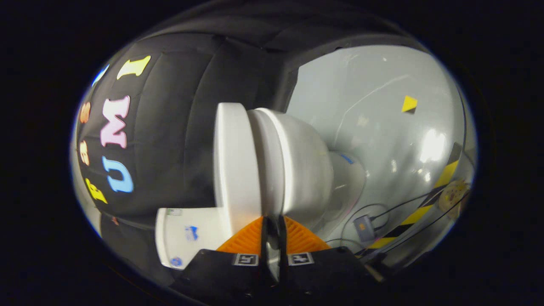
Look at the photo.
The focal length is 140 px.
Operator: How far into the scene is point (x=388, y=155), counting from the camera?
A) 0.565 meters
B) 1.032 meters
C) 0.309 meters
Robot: C) 0.309 meters
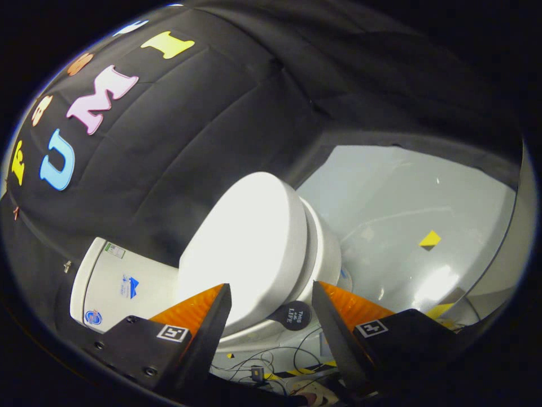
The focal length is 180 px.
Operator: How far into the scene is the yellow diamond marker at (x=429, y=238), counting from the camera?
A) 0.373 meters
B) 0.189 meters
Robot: A) 0.373 meters
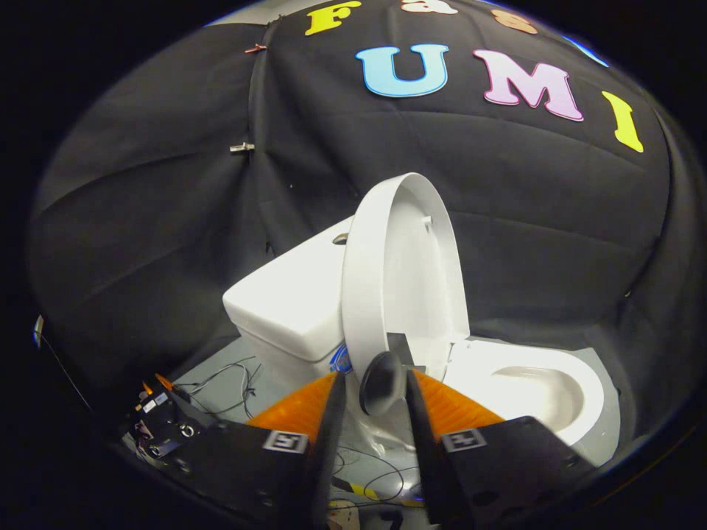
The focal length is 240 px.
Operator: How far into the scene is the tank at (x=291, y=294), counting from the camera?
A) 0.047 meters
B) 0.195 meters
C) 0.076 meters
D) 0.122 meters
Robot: B) 0.195 meters
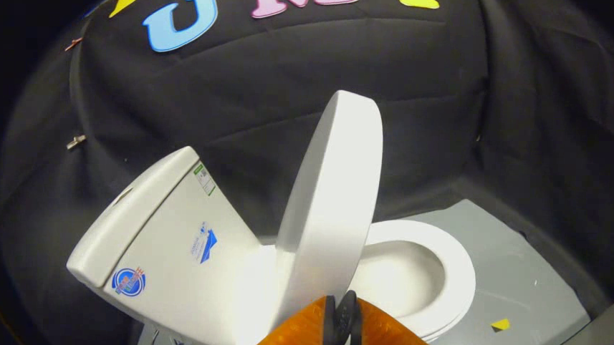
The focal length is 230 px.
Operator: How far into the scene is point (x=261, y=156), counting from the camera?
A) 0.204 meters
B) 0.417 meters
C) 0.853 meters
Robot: C) 0.853 meters
